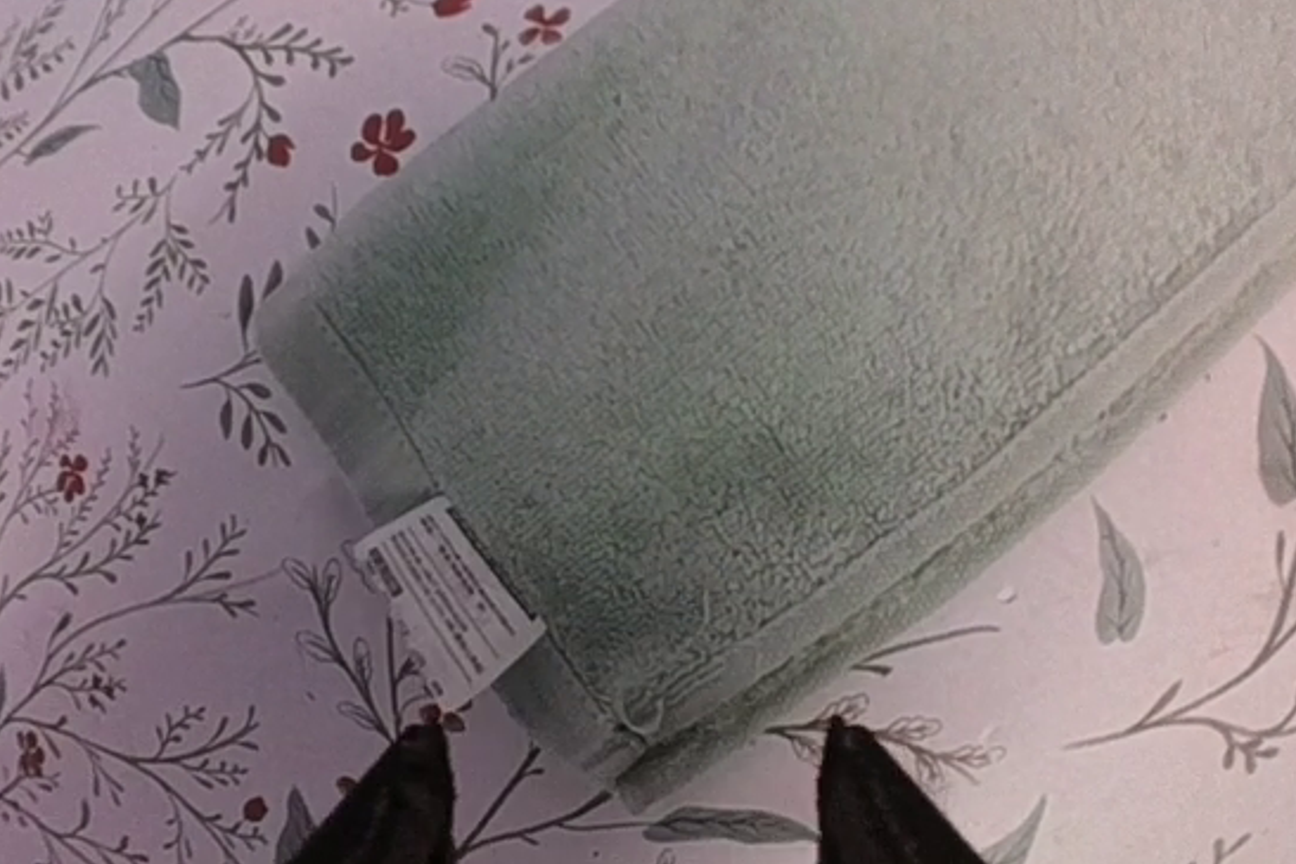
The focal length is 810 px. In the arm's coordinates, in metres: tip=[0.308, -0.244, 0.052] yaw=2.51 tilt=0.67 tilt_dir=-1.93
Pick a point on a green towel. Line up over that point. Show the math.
Green towel: at (813, 271)
Where the gripper would land: (685, 697)
Offset right in the picture ≈ 0.024 m
Offset up in the picture ≈ 0.074 m
Picture right, in the arm's axes = (cos(yaw), sin(yaw)) = (cos(2.51), sin(2.51)) = (-0.807, 0.590)
Picture up, in the arm's axes = (-sin(yaw), cos(yaw)) = (-0.590, -0.807)
Move = offset right · picture right + offset up · picture up = 0.024 · (-0.807, 0.590) + 0.074 · (-0.590, -0.807) = (-0.063, -0.046) m
Target = tip + move = (0.308, -0.244) + (-0.063, -0.046) = (0.245, -0.290) m
Length of the move = √((-0.063)² + (-0.046)²) = 0.078 m
Lined up to begin with (within 0.02 m)? 0.078 ≥ 0.02, so no
